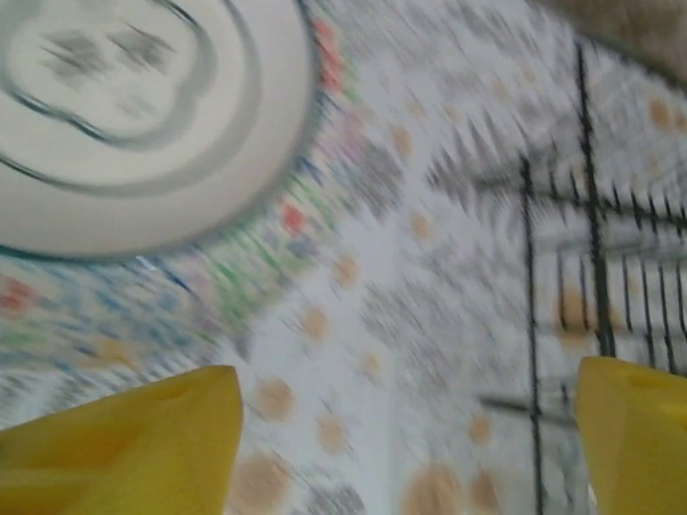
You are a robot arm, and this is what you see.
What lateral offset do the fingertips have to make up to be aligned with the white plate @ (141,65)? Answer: Roughly 124 mm left.
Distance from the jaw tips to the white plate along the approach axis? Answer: Roughly 178 mm ahead of the tips.
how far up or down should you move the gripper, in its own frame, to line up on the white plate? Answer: Target offset 21 mm up.
